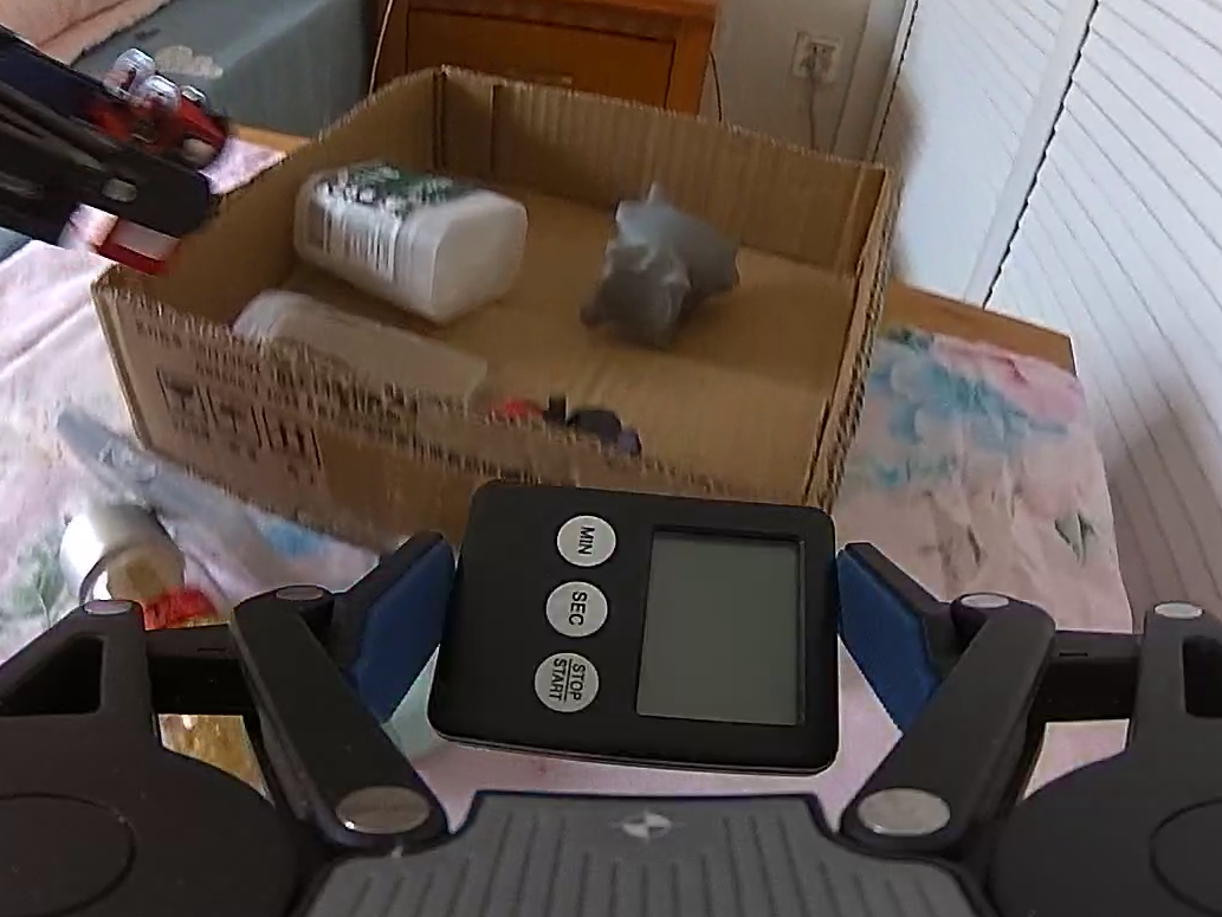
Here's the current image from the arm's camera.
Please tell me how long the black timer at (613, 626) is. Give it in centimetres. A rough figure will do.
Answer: 6
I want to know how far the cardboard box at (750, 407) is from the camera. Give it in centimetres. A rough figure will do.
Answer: 34
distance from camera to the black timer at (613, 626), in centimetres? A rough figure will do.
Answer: 12
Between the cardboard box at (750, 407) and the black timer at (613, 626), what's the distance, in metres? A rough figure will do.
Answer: 0.23
